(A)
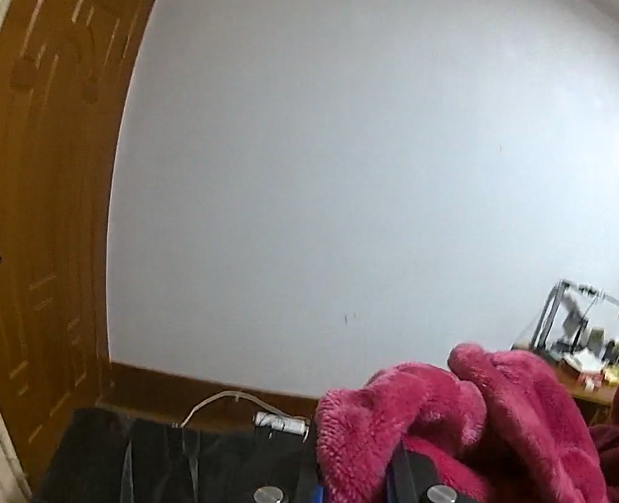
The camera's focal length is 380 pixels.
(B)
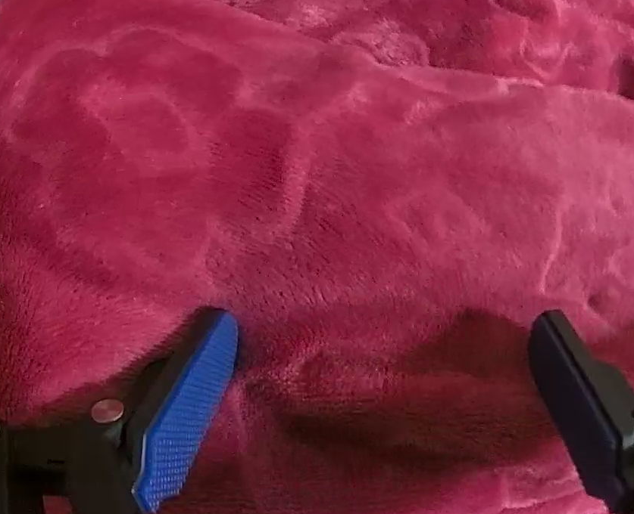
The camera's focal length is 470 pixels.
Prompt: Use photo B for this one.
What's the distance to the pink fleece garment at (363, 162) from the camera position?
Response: 0.12 m.

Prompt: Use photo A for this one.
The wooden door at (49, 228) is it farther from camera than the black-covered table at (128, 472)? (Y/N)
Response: Y

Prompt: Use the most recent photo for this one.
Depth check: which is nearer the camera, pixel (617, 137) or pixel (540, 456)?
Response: That's pixel (540, 456).

